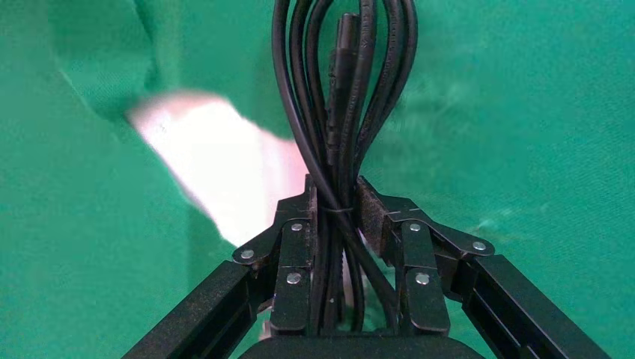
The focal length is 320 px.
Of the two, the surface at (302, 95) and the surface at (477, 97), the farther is the surface at (477, 97).
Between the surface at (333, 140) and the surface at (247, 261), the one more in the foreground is the surface at (247, 261).
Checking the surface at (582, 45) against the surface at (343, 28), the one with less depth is the surface at (343, 28).
